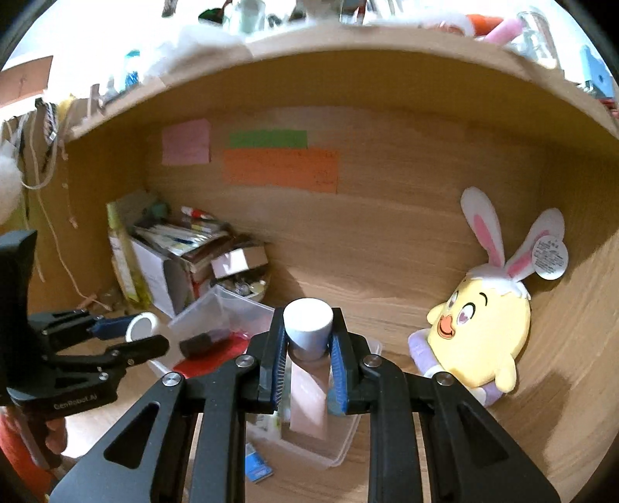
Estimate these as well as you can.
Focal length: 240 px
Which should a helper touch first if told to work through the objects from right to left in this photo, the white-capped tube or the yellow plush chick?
the yellow plush chick
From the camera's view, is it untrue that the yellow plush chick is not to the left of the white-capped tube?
no
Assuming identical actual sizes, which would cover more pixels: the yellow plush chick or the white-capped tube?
the white-capped tube
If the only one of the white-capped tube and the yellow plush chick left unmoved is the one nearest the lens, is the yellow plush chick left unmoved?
no
